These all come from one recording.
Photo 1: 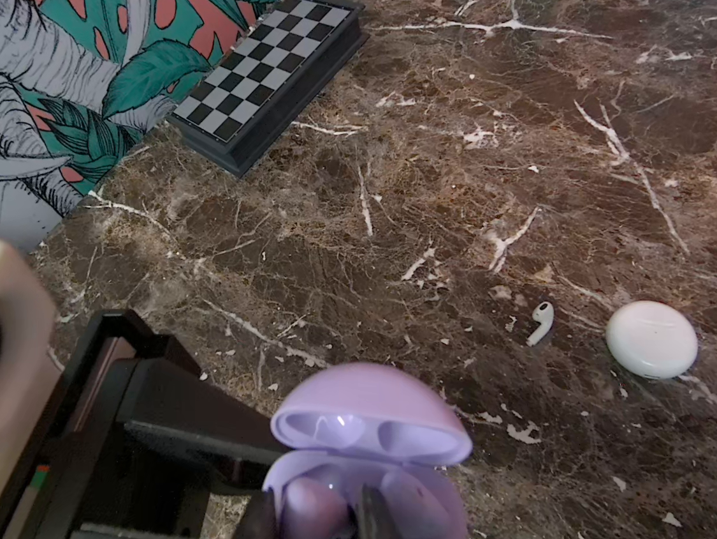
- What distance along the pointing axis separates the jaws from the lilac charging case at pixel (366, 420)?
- 1.3 centimetres
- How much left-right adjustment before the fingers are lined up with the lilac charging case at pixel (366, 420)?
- 1.4 centimetres right
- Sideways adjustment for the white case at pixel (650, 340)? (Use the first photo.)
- 22.6 centimetres right
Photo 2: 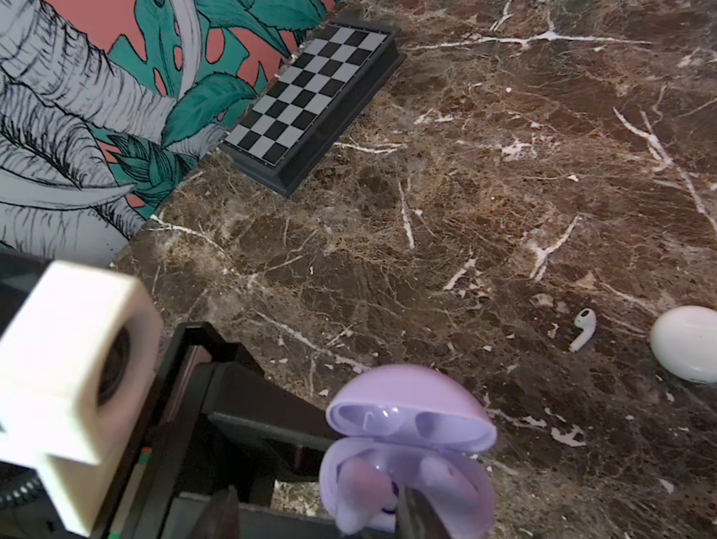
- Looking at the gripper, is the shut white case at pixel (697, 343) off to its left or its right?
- right
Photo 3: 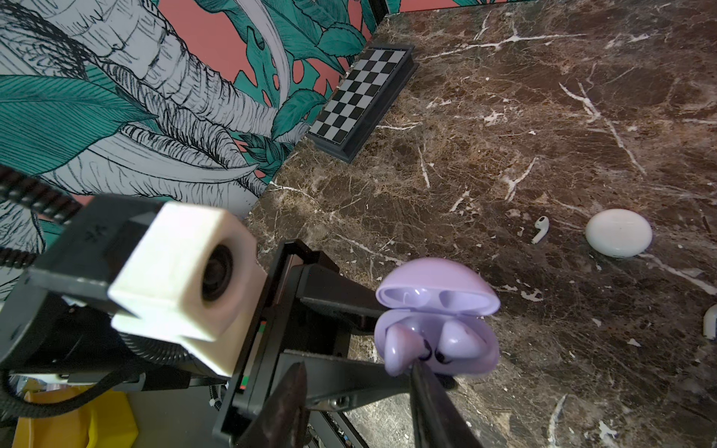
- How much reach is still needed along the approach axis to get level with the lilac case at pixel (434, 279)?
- 1.9 centimetres
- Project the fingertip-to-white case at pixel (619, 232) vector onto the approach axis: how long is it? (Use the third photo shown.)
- 16.7 centimetres
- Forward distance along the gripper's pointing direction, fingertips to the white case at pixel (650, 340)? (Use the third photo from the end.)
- 16.9 centimetres
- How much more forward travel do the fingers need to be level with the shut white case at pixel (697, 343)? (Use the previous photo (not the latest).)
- 17.1 centimetres
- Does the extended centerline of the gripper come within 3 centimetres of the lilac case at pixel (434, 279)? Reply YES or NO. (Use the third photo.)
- NO
